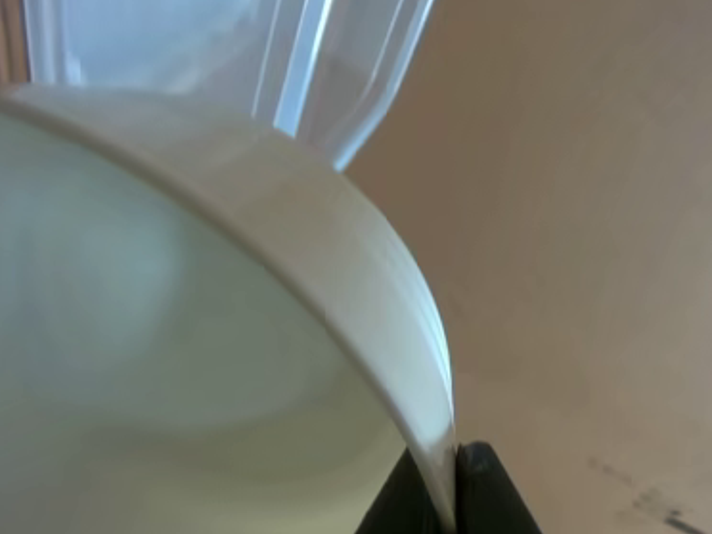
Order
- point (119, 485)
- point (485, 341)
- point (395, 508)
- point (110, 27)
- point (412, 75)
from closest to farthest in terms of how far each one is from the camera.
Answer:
1. point (395, 508)
2. point (119, 485)
3. point (110, 27)
4. point (412, 75)
5. point (485, 341)

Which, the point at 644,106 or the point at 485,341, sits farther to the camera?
the point at 485,341

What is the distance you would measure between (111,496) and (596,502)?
0.96 meters

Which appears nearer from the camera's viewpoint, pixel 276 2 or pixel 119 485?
pixel 119 485

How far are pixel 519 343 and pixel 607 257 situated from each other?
0.18 metres

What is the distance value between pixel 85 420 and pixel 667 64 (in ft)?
1.72

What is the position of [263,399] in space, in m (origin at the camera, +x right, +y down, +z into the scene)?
(-0.021, 0.030, 0.149)

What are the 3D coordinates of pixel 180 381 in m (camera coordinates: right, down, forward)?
(-0.039, 0.026, 0.149)

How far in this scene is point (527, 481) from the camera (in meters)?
0.98

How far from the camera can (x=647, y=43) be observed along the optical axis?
0.49 m

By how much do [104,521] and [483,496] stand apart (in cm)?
10.2

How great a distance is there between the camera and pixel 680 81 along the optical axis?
50.2cm

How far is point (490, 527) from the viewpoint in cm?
6.5

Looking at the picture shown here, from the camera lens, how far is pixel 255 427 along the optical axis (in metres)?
0.15

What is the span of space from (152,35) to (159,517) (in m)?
0.23

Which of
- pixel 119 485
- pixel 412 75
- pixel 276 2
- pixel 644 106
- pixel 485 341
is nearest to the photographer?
pixel 119 485

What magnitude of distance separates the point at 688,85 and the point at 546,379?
17.20 inches

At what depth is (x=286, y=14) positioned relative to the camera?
377mm

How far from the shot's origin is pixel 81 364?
0.15 m

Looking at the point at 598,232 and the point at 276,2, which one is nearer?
the point at 276,2

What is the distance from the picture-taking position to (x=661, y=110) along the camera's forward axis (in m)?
0.53

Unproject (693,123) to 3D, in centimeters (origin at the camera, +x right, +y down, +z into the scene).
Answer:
(30.6, -13.0, 52.1)

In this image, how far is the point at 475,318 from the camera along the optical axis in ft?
2.58
